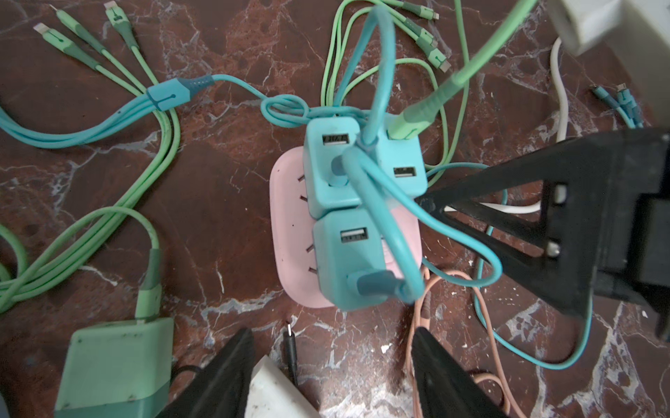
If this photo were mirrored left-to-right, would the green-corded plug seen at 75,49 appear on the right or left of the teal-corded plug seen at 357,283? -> right
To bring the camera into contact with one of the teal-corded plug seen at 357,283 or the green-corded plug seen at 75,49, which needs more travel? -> the green-corded plug
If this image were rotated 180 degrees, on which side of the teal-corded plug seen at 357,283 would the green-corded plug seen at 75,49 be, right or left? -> right
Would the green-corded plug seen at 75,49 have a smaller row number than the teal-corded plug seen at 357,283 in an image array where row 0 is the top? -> yes
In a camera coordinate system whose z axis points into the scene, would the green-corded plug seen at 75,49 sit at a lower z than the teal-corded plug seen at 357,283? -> no
